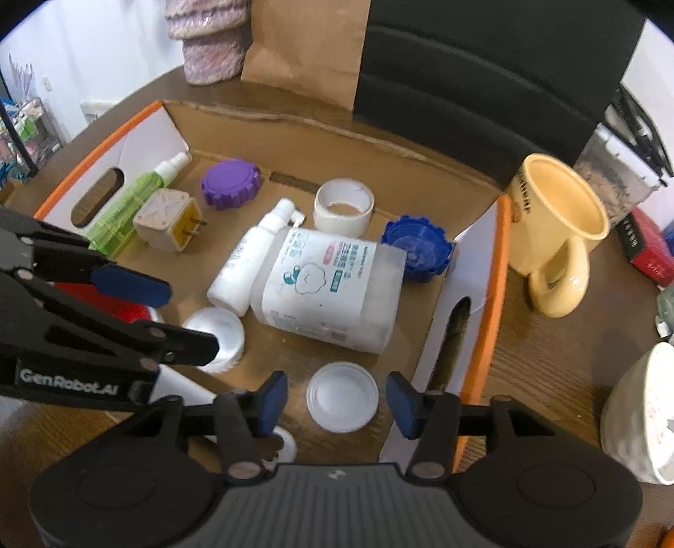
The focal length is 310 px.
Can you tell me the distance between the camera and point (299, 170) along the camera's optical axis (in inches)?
10.24

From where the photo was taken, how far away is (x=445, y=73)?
23.9cm

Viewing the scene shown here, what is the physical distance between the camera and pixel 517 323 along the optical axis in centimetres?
22.5

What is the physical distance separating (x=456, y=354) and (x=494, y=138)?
0.818 feet

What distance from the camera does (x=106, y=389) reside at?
0.07 m

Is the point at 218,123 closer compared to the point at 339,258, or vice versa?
the point at 339,258

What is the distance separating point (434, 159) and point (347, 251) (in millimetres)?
207

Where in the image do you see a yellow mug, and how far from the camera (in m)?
(556, 236), 0.193 m

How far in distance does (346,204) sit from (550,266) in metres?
0.17

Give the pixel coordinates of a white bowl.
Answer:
(640, 417)

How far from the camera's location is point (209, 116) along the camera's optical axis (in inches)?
9.51

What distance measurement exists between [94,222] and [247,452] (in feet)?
0.89

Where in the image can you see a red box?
(650,249)

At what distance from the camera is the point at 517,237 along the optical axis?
226 mm

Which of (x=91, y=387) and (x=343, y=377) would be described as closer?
(x=91, y=387)

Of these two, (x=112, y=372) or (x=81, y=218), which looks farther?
(x=81, y=218)

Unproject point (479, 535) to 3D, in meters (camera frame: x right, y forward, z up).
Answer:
(0.023, 0.036, -0.037)

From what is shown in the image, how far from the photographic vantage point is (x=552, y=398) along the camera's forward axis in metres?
0.20

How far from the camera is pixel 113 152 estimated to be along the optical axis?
207 millimetres

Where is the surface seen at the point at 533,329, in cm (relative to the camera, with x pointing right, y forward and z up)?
(16.1, 22.3, -2.1)
